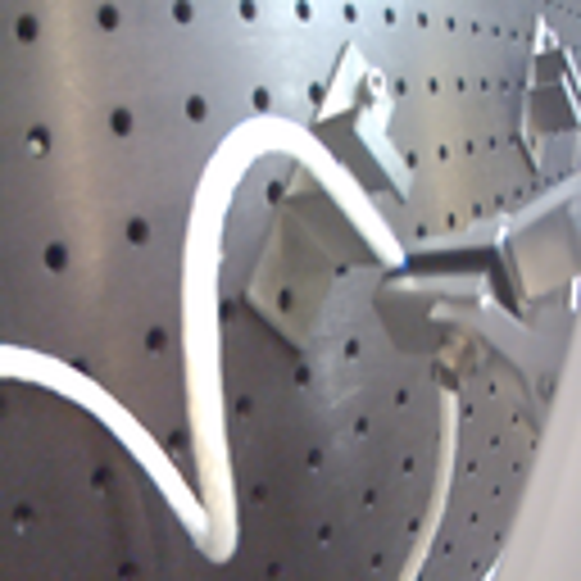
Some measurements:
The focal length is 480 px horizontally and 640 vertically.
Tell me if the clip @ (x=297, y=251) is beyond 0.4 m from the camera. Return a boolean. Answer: False
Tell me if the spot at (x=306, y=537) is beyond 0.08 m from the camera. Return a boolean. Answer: True
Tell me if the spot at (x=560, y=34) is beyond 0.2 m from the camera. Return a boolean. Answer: True
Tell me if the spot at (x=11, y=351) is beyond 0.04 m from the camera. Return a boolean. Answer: True
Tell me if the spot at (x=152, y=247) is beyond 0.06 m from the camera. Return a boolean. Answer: True
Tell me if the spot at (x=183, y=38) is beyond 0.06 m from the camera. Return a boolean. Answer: True
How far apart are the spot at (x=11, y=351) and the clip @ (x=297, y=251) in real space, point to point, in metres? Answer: 0.095 m.
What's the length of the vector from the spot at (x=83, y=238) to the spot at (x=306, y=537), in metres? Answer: 0.112 m.
